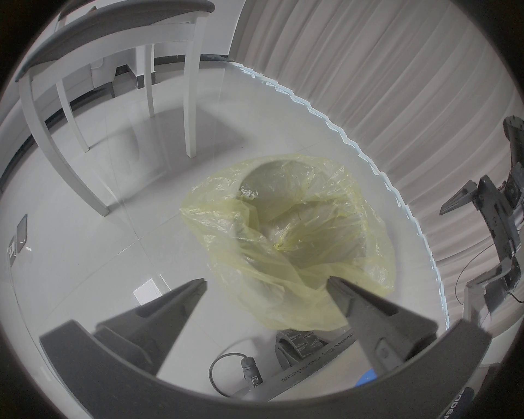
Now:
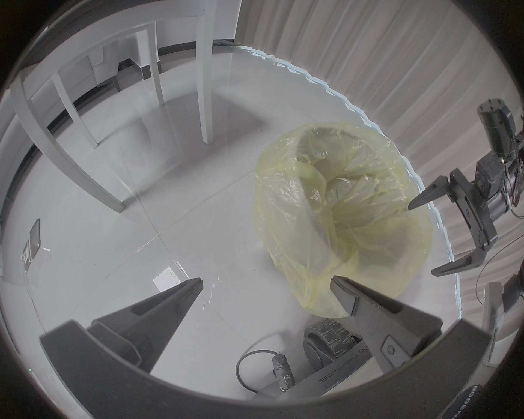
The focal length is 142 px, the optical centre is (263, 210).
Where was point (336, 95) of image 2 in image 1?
[318, 114]
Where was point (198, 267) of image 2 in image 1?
[174, 272]
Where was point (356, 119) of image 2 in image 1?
[335, 138]
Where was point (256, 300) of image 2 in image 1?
[228, 305]
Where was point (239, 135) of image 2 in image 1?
[221, 151]
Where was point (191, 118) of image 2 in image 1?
[178, 132]
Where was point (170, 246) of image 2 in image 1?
[150, 251]
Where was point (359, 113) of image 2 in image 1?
[338, 132]
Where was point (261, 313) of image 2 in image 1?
[233, 318]
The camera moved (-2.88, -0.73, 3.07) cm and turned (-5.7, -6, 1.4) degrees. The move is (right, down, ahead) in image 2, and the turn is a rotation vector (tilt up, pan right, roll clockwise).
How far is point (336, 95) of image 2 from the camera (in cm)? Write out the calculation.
Match in image 1: (318, 114)
Lens distortion: too large to triangulate
Estimated depth ≈ 91.9 cm
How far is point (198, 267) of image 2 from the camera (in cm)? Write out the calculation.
Match in image 1: (174, 272)
Lens distortion: too large to triangulate
Estimated depth ≈ 28.8 cm
